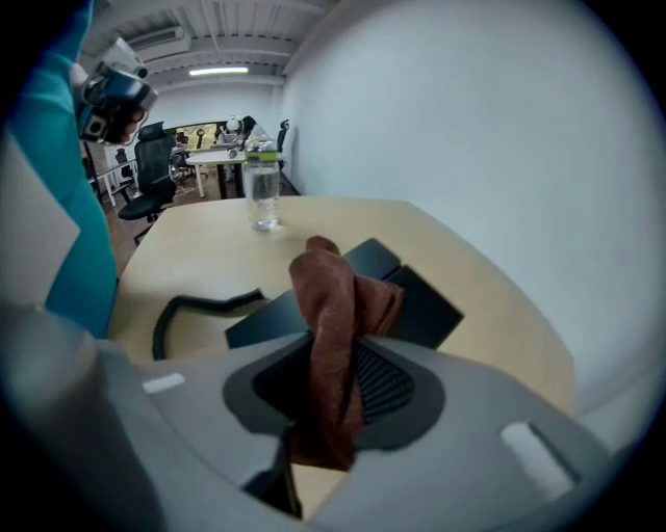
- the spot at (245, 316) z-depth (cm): 17.3
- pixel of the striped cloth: Not in frame.
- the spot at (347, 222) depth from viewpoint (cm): 41.2
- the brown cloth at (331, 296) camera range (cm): 9.6
